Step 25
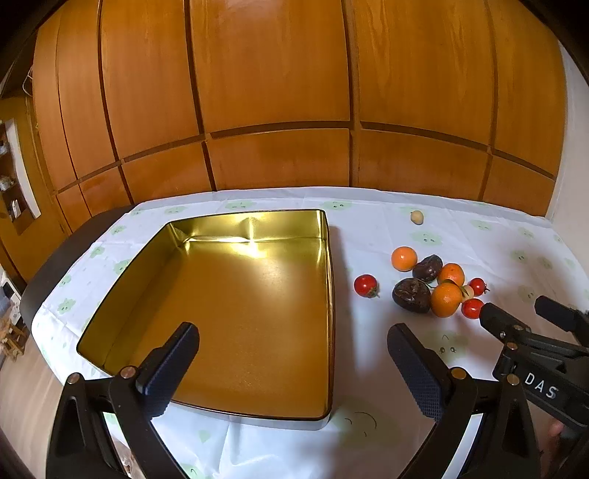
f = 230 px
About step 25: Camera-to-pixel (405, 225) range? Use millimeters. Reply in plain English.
The z-distance from the camera to pixel (405, 225) is 385 mm.
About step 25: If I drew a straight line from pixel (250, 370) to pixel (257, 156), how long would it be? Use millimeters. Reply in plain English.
From pixel (250, 370) to pixel (257, 156) it is 491 mm.
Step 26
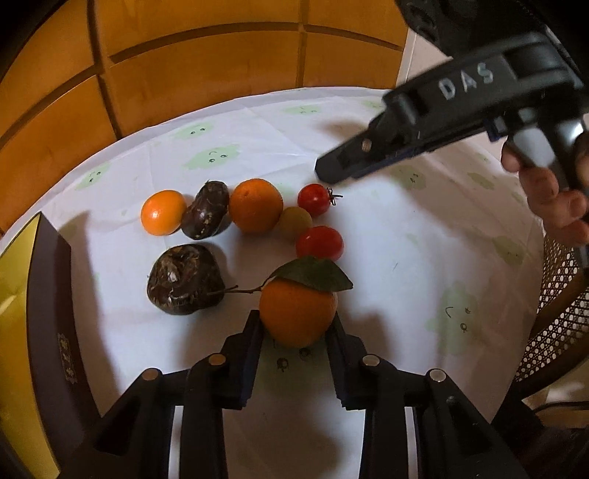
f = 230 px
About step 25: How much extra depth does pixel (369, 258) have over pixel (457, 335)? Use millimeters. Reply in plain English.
The front-to-back separation from pixel (457, 335) back to pixel (369, 258) is 116 mm.
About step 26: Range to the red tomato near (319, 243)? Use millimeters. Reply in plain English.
The red tomato near (319, 243) is at a depth of 141 mm.
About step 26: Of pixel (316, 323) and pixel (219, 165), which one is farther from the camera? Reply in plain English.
Of pixel (219, 165) and pixel (316, 323), the more remote from the camera is pixel (219, 165).
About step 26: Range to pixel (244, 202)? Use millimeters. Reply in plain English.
Pixel (244, 202) has a depth from the camera of 147 mm.
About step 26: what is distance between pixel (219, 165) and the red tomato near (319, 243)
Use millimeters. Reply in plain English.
The distance of pixel (219, 165) from the red tomato near (319, 243) is about 151 mm.
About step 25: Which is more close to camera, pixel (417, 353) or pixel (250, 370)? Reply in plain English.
Weighing pixel (417, 353) against pixel (250, 370) for camera distance, the nearer is pixel (417, 353).
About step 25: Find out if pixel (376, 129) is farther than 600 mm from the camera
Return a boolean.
False
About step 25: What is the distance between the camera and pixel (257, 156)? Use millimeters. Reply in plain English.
The camera is separated from pixel (257, 156) by 527 mm.
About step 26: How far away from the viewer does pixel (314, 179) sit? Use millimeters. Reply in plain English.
The scene depth at pixel (314, 179) is 212 mm.
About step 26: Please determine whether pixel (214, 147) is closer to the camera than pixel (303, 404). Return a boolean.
False
